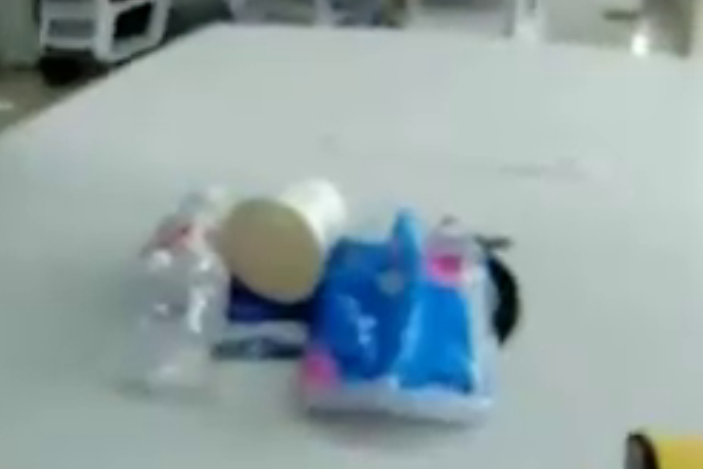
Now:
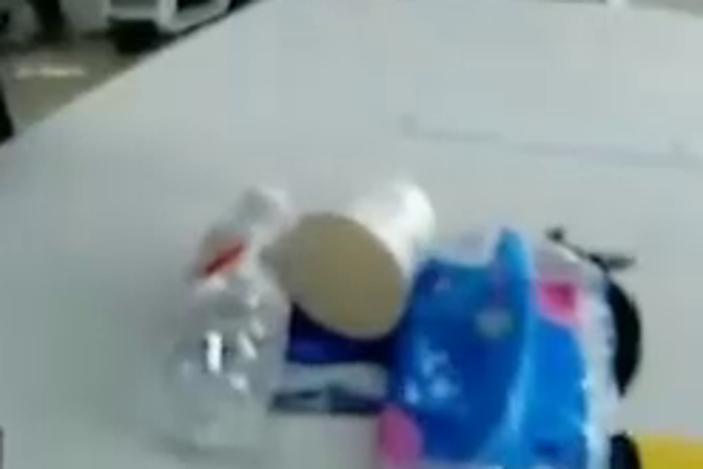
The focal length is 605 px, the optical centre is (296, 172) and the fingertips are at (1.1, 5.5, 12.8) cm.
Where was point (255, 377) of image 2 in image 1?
[202, 327]
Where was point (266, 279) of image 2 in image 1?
[209, 252]
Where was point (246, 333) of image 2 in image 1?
[193, 296]
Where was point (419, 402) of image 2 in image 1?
[336, 347]
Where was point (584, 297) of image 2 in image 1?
[468, 265]
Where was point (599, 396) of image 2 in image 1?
[480, 340]
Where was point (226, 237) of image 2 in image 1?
[174, 222]
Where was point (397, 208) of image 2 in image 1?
[315, 198]
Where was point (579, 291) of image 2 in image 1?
[463, 261]
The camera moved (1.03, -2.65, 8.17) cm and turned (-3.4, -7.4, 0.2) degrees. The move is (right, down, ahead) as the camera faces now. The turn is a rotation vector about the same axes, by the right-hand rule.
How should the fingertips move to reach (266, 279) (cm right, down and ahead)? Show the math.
Match in image 1: (209, 252)
Lens distortion: small
Without the rotation = (209, 252) rotated by (3.4, 7.4, -0.2) degrees = (288, 215)
Disparity in y = 215 − 279 = -64 px
Pixels from centre = 215 − 172 = 43 px
Depth = (focal length × move down − pixels from centre × move ahead) / disparity = (605 × (-2.65) − 43 × 8.17) / (-64) = (-1603.25 − 351.31) / (-64) = -1954.56 / (-64) = 30.5 cm
Right of the camera = (x − centre x) × depth / focal length = (266 − 296) × 30.5 / 605 = -1.5 cm
Down from the camera = (y − centre y) × depth / focal length = (279 − 172) × 30.5 / 605 = 5.4 cm
Offset = (right, down, depth) − fingertips = (-1.5, 5.4, 30.5) − (1.1, 5.5, 12.8) = (-2.6, -0.1, 17.7) cm
Would closing now pinch that exact spot? no
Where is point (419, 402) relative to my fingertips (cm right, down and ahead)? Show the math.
Match in image 1: (336, 347)
Lens distortion: too large to triangulate
Depth ≈ 26.0 cm
Right of the camera ≈ 5.7 cm
Down from the camera ≈ 10.6 cm
Offset = (right, down, depth) − fingertips = (5.7, 10.6, 26.0) − (1.1, 5.5, 12.8) = (4.6, 5.1, 13.2) cm
Would closing now pinch that exact spot? no
